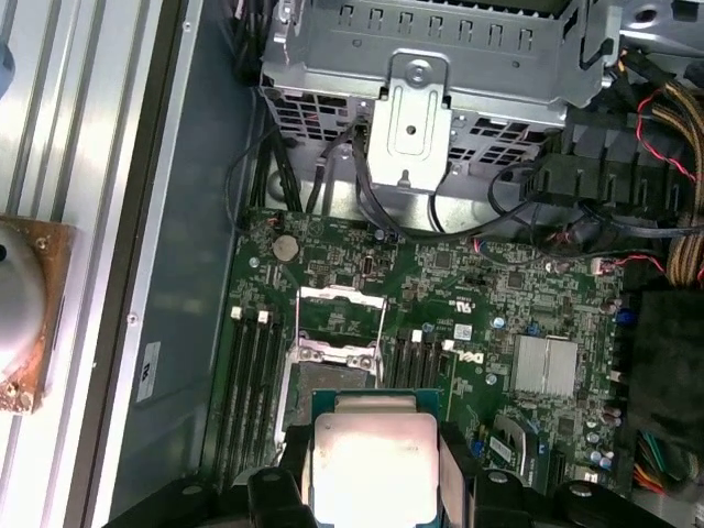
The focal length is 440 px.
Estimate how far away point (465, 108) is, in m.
0.270
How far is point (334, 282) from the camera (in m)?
0.342
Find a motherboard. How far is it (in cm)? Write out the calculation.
Pixel: (397, 308)
Edges: (220, 345), (611, 357)
Apparent size = sqrt((611 - 220)^2 + (357 - 345)^2) = 391 px
Physical size: about 30.2 cm
Depth = focal length * physical size / apparent size = 440 * 30.2 / 391 = 34.0 cm
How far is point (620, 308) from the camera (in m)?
0.335
